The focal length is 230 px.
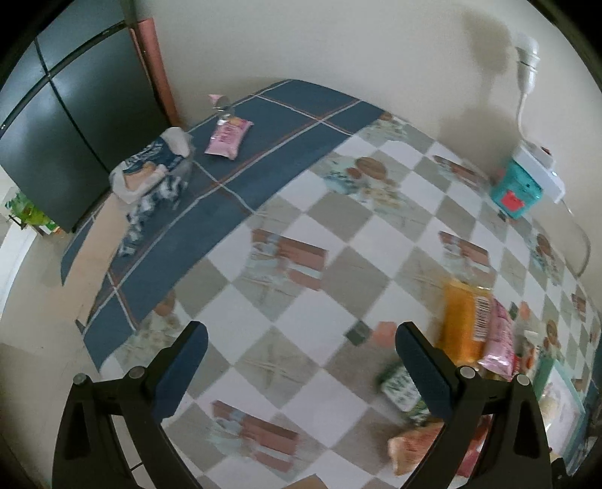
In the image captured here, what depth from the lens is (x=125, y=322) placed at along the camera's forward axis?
22.6cm

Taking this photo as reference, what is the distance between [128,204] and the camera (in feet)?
0.929

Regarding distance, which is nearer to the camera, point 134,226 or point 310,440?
point 310,440

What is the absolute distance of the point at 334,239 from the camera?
270 mm

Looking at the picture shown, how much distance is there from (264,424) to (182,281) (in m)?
0.185

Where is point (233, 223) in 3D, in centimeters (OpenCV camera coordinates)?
(-8.4, -4.5, 28.2)

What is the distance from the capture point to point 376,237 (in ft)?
0.886

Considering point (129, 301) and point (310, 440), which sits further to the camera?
point (129, 301)

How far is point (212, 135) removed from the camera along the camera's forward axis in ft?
1.211

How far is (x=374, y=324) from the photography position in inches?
8.94

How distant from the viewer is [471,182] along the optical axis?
1.038 feet

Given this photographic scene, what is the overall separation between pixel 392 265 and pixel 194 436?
0.297m

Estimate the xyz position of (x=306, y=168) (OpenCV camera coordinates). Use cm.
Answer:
(1.0, -13.1, 32.0)

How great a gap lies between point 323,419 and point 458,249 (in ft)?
0.877

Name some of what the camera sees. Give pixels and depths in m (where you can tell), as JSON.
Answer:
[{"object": "teal box", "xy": [516, 190]}, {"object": "crumpled blue-and-white bag", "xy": [151, 166], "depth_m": 0.295}, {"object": "orange packet", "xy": [465, 324], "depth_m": 0.183}, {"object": "dark fridge", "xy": [64, 124]}, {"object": "green-and-white pack", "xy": [401, 388], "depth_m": 0.174}, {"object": "pink packet", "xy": [499, 344]}]

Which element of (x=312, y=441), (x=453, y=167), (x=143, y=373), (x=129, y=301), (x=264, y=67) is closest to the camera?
(x=143, y=373)

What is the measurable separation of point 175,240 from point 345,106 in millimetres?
416

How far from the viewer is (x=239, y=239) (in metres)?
0.272
